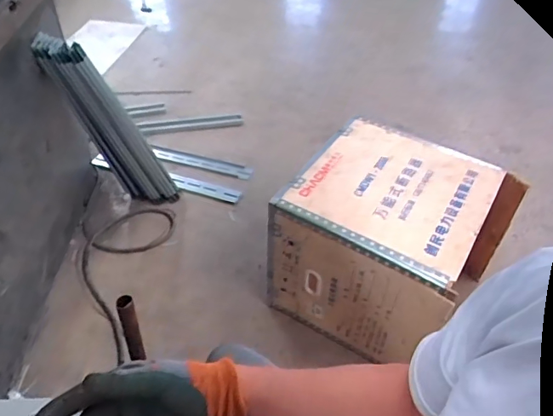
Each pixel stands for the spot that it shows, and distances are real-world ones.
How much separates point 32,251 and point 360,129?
3.603 ft

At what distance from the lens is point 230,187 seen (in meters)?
2.142

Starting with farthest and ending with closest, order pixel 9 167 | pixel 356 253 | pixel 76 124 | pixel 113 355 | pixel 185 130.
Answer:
pixel 185 130, pixel 76 124, pixel 113 355, pixel 9 167, pixel 356 253

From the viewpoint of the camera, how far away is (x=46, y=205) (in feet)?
5.447

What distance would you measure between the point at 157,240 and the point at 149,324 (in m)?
0.430

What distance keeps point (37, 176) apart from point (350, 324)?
108.4cm

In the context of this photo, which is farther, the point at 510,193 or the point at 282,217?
the point at 510,193

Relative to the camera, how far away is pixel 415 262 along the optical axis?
1.145 m

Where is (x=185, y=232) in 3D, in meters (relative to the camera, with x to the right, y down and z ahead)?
(-0.358, 0.095, 1.889)

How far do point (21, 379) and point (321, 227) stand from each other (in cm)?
97.5

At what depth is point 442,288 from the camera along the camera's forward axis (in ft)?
3.615

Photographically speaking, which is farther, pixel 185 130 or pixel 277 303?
pixel 185 130

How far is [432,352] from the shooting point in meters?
0.431

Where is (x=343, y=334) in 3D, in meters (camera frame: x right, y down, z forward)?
(0.202, 0.382, 1.460)

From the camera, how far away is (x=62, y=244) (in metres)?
1.725

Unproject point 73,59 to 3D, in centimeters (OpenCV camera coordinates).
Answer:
(-67.8, -49.6, 161.3)

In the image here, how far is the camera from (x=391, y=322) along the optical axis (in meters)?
1.263

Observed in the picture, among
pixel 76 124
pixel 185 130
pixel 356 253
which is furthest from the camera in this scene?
pixel 185 130

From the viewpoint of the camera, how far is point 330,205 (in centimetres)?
126.8

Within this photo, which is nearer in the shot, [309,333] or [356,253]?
[356,253]

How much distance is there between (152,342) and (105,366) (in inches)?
6.12

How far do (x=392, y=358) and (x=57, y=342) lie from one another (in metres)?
0.978

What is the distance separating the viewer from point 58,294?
1518 millimetres
